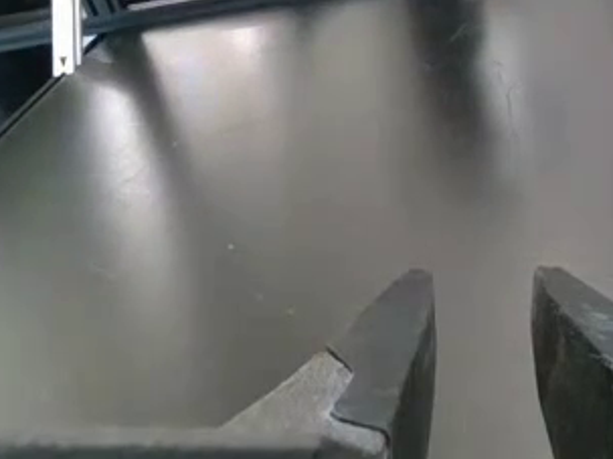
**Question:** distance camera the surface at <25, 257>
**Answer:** ~38.8 centimetres

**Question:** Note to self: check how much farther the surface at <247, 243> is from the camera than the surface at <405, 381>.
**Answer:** ~27.5 centimetres

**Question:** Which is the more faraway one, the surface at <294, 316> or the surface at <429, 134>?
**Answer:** the surface at <429, 134>

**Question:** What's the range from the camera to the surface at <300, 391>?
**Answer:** ~6.9 centimetres

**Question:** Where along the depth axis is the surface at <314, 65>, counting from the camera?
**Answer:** ~52.3 centimetres

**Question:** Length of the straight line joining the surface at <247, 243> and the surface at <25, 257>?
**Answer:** ~13.0 centimetres

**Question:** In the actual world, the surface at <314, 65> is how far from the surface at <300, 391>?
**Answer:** ~47.7 centimetres

